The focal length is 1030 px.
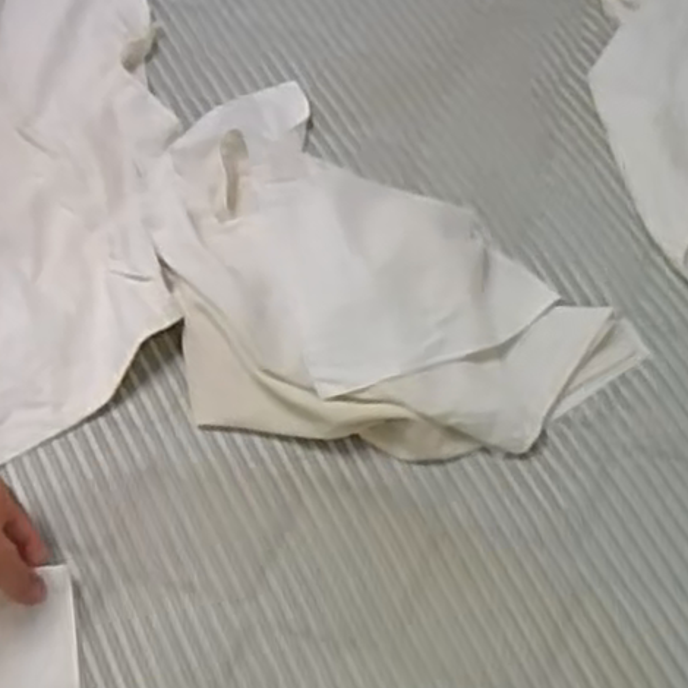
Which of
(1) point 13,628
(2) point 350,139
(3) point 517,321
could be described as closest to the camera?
(1) point 13,628

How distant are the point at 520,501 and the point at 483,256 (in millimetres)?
188

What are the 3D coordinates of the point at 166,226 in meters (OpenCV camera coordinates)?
(-0.138, -0.092, 0.801)

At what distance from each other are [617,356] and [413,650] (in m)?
0.270

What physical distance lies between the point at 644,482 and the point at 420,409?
0.182 meters

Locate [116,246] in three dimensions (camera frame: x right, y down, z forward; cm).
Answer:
(-17.4, -7.5, 79.2)

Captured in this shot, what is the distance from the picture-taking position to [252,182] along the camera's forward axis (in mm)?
787

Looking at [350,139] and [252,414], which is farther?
[350,139]

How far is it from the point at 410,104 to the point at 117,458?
1.307 ft

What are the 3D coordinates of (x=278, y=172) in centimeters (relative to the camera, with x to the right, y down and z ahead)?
(-4.9, -13.0, 77.5)

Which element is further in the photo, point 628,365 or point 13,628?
point 628,365

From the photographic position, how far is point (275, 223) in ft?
2.518

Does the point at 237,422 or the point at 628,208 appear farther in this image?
the point at 628,208

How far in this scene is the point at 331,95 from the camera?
90.1 cm

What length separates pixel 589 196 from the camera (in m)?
0.860

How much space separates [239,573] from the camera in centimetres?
73.8

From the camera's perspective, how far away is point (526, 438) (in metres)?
0.749

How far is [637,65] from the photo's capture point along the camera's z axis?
903mm

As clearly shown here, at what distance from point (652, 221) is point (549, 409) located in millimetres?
193

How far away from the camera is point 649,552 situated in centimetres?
74.3

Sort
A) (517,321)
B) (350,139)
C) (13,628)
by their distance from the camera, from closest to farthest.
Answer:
(13,628) < (517,321) < (350,139)

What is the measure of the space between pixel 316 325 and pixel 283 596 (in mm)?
191

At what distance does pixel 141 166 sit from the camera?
32.87 inches
